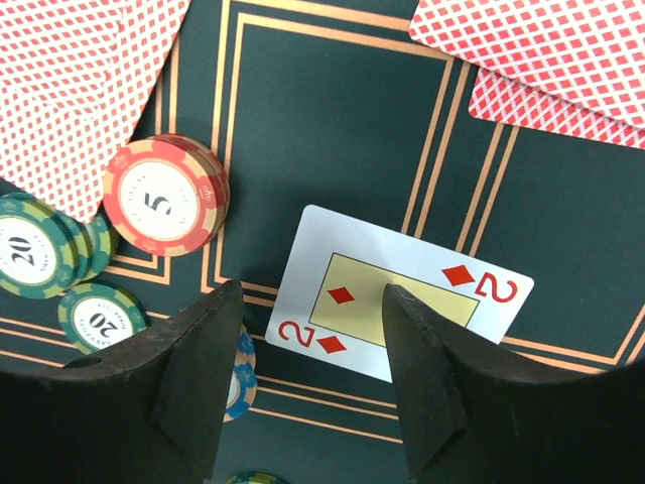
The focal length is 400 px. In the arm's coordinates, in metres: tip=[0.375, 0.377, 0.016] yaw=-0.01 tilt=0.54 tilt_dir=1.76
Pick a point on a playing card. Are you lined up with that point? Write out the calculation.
Playing card: at (344, 259)
Where the gripper would land: (313, 285)
Offset right in the image ≈ 0.011 m
Offset up in the image ≈ 0.011 m
Image right, in the arm's axes = (cos(yaw), sin(yaw)) = (cos(-0.01), sin(-0.01)) = (1.000, -0.010)
Image up, in the arm's axes = (-sin(yaw), cos(yaw)) = (0.010, 1.000)
Move = offset right × image right + offset up × image up = 0.011 × (1.000, -0.010) + 0.011 × (0.010, 1.000) = (0.011, 0.011) m
New position = tip + move = (0.375, 0.377) + (0.011, 0.011) = (0.386, 0.388) m
Distance to move = √(0.011² + 0.011²) = 0.016 m
Lined up (within 0.02 m)? 0.016 < 0.02, so yes
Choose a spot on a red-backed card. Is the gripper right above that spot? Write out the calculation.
Red-backed card: at (82, 61)
Where the gripper would land: (313, 285)
Offset right in the image ≈ -0.075 m
Offset up in the image ≈ 0.079 m
Image right, in the arm's axes = (cos(yaw), sin(yaw)) = (cos(-0.01), sin(-0.01)) = (1.000, -0.010)
Image up, in the arm's axes = (-sin(yaw), cos(yaw)) = (0.010, 1.000)
Move = offset right × image right + offset up × image up = -0.075 × (1.000, -0.010) + 0.079 × (0.010, 1.000) = (-0.074, 0.080) m
New position = tip + move = (0.375, 0.377) + (-0.074, 0.080) = (0.301, 0.457) m
Distance to move = √((-0.074)² + 0.080²) = 0.109 m
Lined up (within 0.02 m)? 0.109 ≥ 0.02, so no
